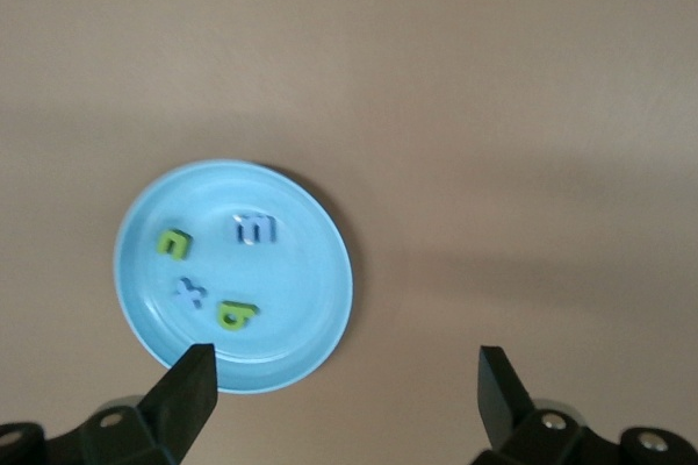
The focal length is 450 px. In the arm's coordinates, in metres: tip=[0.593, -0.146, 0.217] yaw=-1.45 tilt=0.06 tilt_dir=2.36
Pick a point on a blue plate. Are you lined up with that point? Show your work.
Blue plate: at (230, 259)
Going straight down, the gripper lands at: (376, 242)
Offset right in the picture ≈ -0.126 m
Offset up in the picture ≈ -0.014 m
Picture right, in the arm's axes = (cos(yaw), sin(yaw)) = (cos(-1.45), sin(-1.45)) = (0.121, -0.993)
Picture up, in the arm's axes = (-sin(yaw), cos(yaw)) = (0.993, 0.121)
Move = offset right · picture right + offset up · picture up = -0.126 · (0.121, -0.993) + (-0.014) · (0.993, 0.121) = (-0.029, 0.123) m
New position = tip + move = (0.593, -0.146) + (-0.029, 0.123) = (0.564, -0.023) m
Length of the move = √((-0.029)² + 0.123²) = 0.126 m
Lined up (within 0.02 m)? 0.126 ≥ 0.02, so no
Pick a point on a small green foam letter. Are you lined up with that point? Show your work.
Small green foam letter: at (174, 243)
Going straight down, the gripper lands at: (376, 242)
Offset right in the picture ≈ -0.174 m
Offset up in the picture ≈ 0.001 m
Picture right, in the arm's axes = (cos(yaw), sin(yaw)) = (cos(-1.45), sin(-1.45)) = (0.121, -0.993)
Picture up, in the arm's axes = (-sin(yaw), cos(yaw)) = (0.993, 0.121)
Move = offset right · picture right + offset up · picture up = -0.174 · (0.121, -0.993) + 0.001 · (0.993, 0.121) = (-0.020, 0.173) m
New position = tip + move = (0.593, -0.146) + (-0.020, 0.173) = (0.573, 0.027) m
Length of the move = √((-0.020)² + 0.173²) = 0.174 m
Lined up (within 0.02 m)? 0.174 ≥ 0.02, so no
